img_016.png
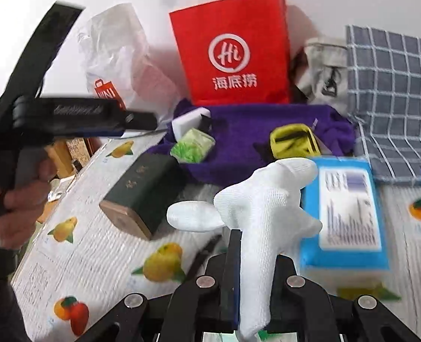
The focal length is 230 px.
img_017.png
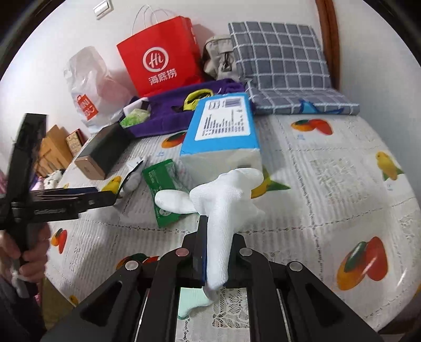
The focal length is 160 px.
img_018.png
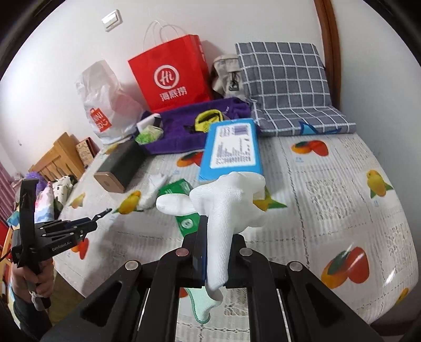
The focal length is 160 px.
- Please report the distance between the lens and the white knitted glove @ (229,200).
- Maybe 9.8 centimeters.
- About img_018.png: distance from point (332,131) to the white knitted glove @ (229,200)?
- 35.5 centimeters or so.
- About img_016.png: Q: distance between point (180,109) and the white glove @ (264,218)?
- Around 48.5 centimeters, point to point.
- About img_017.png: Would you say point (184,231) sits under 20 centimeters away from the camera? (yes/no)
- yes
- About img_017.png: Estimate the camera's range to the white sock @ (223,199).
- Estimated at 10.0 centimeters.
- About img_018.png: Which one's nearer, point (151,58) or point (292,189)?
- Point (292,189) is closer to the camera.
